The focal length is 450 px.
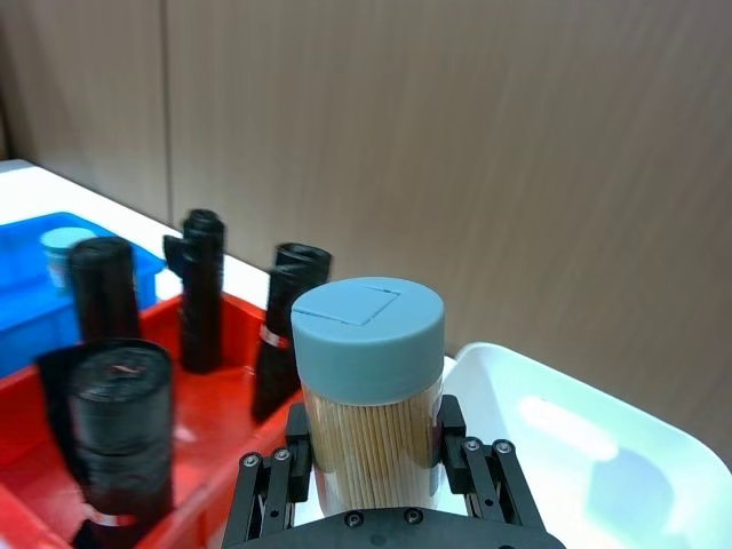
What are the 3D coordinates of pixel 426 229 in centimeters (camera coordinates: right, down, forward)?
(6.9, -5.1, 50.1)

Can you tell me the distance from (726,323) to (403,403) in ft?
1.348

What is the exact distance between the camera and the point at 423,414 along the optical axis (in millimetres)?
129

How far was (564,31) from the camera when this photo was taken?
373 millimetres

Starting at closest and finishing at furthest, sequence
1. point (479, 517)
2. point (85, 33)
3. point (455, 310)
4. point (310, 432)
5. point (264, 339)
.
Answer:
1. point (479, 517)
2. point (310, 432)
3. point (264, 339)
4. point (455, 310)
5. point (85, 33)

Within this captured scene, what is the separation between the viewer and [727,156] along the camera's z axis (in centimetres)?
35.1

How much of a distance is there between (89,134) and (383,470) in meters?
0.779

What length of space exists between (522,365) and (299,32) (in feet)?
1.344

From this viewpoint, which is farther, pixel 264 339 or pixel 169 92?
pixel 169 92

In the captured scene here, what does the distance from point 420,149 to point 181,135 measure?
352 mm

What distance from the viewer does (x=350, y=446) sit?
0.126 m

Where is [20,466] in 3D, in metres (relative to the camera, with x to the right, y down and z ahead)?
(-0.253, 0.141, 0.329)

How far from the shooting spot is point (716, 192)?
14.29 inches

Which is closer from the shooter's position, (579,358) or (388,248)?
(579,358)

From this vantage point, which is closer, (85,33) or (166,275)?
(166,275)

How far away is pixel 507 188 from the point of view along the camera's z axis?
442 millimetres

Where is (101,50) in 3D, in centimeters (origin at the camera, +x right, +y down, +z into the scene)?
(-37.0, -31.7, 62.9)

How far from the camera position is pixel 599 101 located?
379 millimetres

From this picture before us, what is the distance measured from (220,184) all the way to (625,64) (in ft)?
1.598

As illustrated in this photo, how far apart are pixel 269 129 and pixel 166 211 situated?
249mm

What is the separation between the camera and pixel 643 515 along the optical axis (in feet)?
1.129

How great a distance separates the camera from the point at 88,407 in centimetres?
20.1

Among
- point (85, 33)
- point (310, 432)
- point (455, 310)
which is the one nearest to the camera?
point (310, 432)
